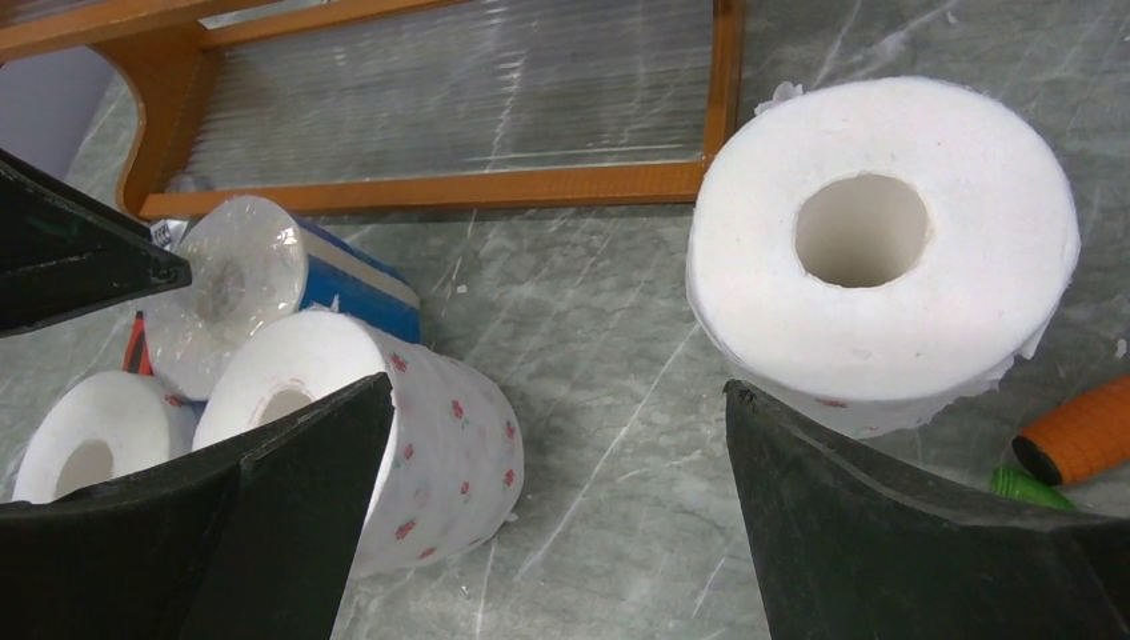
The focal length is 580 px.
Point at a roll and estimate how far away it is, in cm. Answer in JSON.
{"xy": [884, 247], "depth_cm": 19.7}
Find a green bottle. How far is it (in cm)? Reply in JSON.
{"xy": [1018, 479], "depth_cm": 22.9}
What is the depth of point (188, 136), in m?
0.513
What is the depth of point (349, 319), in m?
0.247
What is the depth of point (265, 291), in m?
0.286
